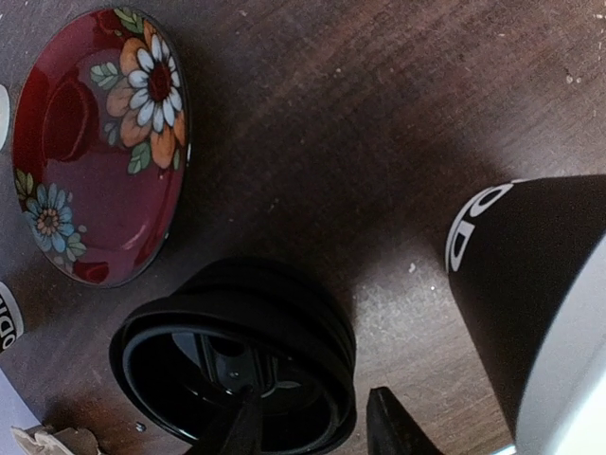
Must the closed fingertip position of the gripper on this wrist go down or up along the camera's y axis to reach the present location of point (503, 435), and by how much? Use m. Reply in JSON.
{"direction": "down", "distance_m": 0.076}

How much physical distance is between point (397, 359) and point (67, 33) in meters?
0.261

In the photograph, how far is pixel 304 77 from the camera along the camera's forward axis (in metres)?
0.127

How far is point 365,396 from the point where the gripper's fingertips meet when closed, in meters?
0.082

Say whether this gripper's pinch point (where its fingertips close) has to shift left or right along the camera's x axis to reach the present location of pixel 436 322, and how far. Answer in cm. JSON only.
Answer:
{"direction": "right", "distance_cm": 6.0}

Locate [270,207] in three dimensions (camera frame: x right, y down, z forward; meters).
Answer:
(-0.019, -0.014, 0.144)

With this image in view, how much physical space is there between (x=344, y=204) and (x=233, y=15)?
0.348 ft

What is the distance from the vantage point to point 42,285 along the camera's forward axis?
195 mm

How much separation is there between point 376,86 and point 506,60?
2.47 inches

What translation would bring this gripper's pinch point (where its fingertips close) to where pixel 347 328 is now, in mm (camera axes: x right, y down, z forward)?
(15, -14, 40)

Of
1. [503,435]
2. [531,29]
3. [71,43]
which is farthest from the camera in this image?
[503,435]

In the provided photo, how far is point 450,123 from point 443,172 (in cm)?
2.2

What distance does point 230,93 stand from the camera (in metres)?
0.134

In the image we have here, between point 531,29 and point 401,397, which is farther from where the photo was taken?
point 401,397

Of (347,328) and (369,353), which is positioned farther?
(369,353)

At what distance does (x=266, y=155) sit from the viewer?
139 mm

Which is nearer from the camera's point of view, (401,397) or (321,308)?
(321,308)

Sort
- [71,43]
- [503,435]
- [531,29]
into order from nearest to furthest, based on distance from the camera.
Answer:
[531,29] → [71,43] → [503,435]

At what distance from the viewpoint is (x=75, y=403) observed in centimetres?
23.0

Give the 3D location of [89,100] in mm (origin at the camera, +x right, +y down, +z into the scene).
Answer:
(-127, -78, 140)

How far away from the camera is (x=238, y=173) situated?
14.3 cm

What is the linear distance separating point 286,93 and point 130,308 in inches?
6.20

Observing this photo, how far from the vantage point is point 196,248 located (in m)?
0.157

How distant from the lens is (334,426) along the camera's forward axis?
0.313ft

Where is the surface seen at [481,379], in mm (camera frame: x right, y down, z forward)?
(94, 78, 147)

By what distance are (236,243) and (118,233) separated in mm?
70

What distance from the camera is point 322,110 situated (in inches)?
5.11
